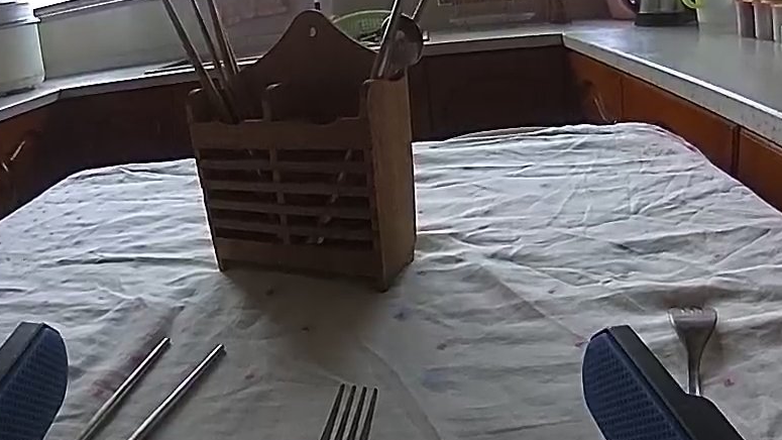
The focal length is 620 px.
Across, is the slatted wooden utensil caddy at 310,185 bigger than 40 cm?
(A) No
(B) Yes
A
